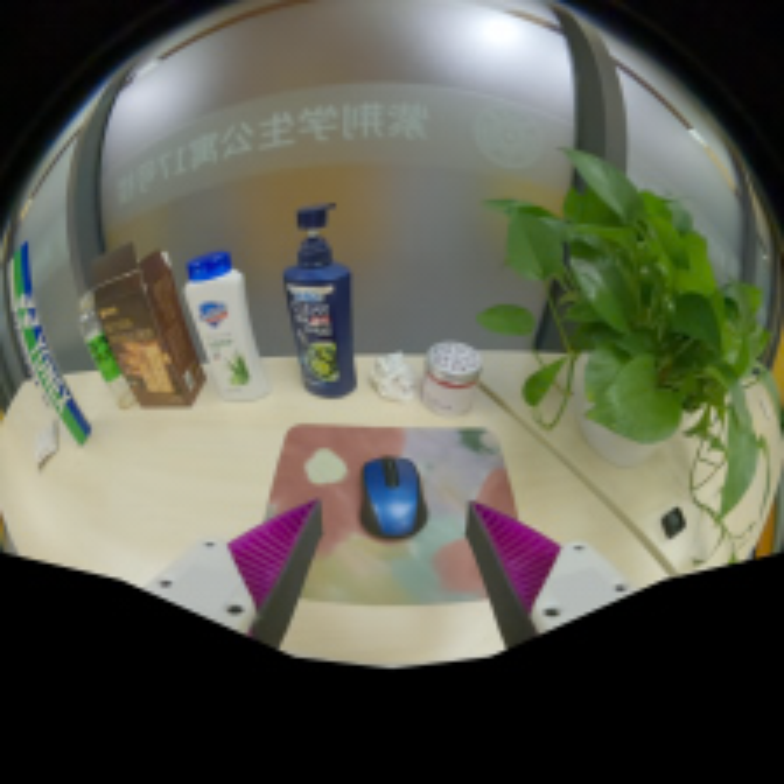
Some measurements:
If you stood in front of the camera, facing it, which way, left or right, would you turn your head to look straight at the leafy potted plant?
Answer: left
Someone directly behind the camera, looking where it looks, wants to face the leafy potted plant. Should they turn right or left?
Answer: right
